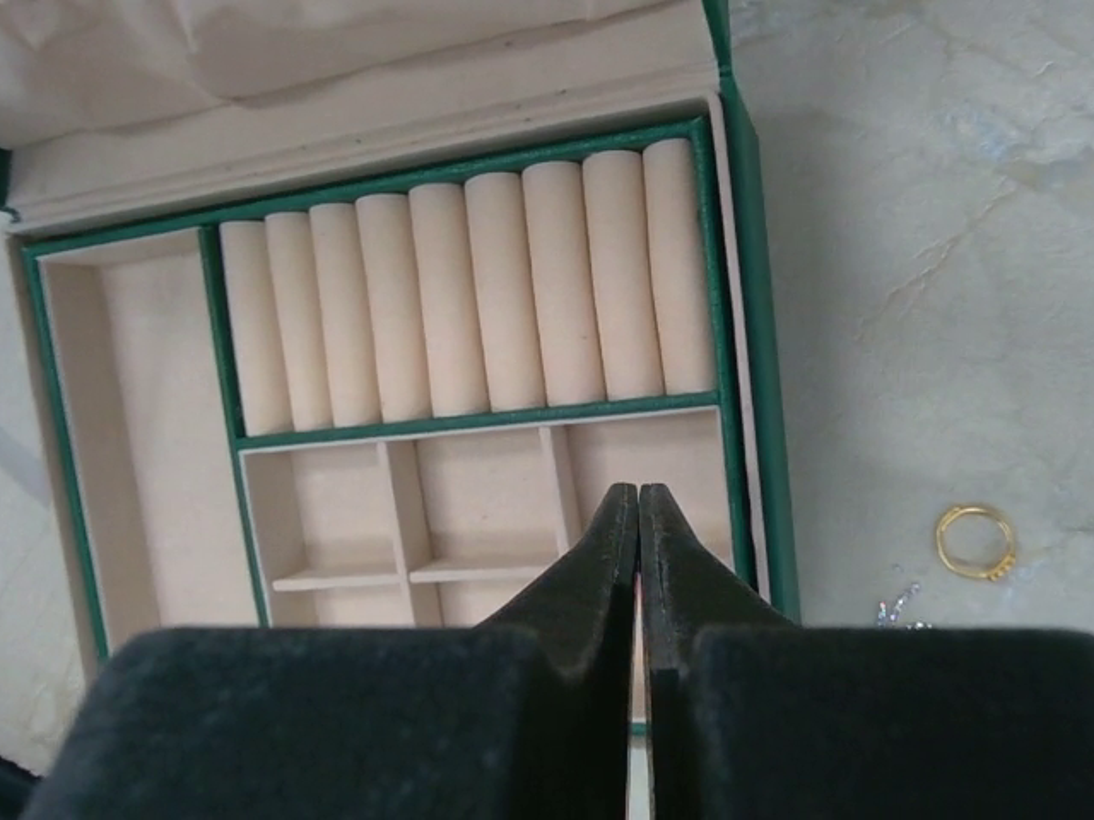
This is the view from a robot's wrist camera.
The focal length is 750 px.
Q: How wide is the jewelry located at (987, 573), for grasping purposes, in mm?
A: 23mm
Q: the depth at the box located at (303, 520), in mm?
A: 231mm
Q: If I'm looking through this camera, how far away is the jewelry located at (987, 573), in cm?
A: 22.5cm
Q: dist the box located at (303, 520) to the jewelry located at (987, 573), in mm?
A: 211mm
